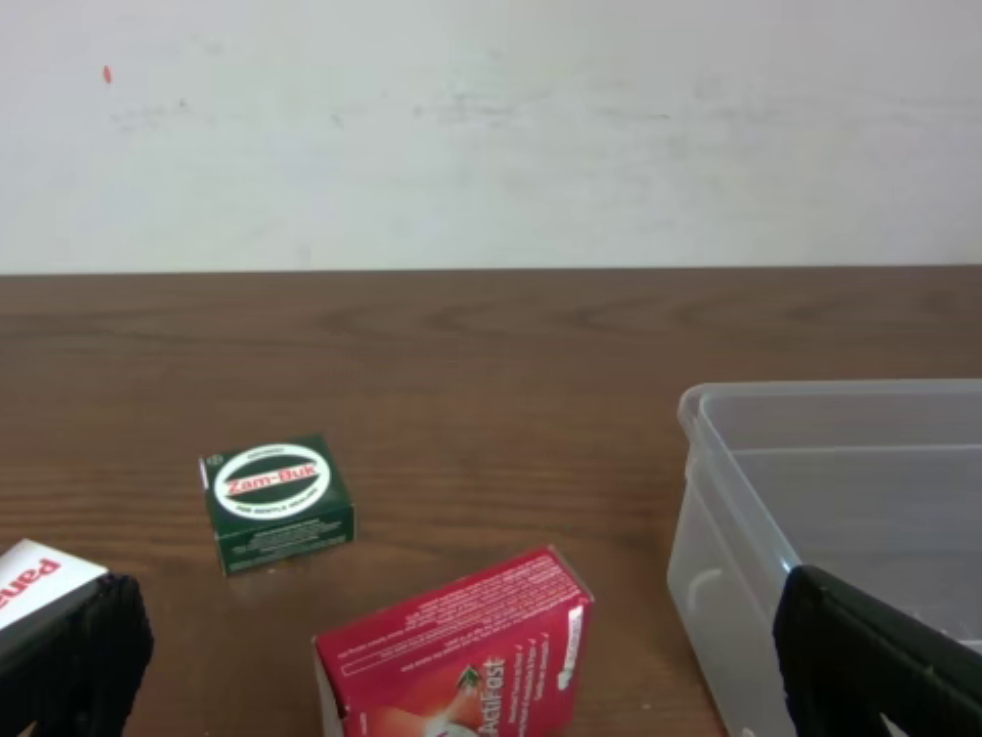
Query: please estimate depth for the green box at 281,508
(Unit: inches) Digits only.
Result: 12.3
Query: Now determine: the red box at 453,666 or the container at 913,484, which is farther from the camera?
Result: container
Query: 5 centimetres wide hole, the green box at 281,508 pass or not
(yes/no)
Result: No.
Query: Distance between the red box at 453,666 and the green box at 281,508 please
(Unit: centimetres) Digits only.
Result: 14.2
